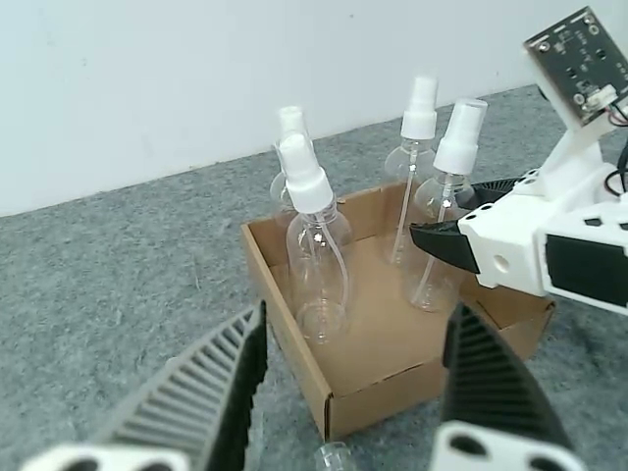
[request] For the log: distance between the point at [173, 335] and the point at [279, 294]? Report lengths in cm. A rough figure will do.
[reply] 13 cm
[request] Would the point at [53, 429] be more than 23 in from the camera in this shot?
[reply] no
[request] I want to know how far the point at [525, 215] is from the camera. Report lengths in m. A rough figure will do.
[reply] 0.23 m
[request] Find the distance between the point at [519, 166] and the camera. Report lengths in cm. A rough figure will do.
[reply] 53 cm
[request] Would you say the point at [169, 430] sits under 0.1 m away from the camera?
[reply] yes
